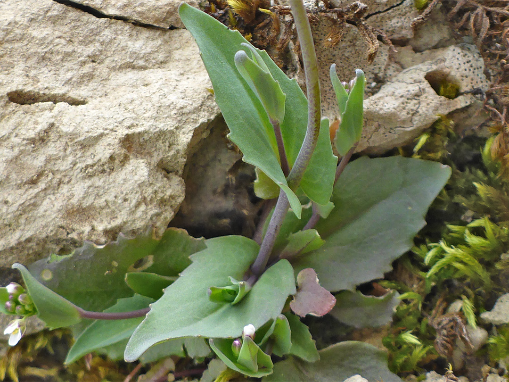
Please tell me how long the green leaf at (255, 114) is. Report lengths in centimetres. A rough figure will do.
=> roughly 4 cm
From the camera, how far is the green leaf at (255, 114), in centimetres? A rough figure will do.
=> roughly 8 cm
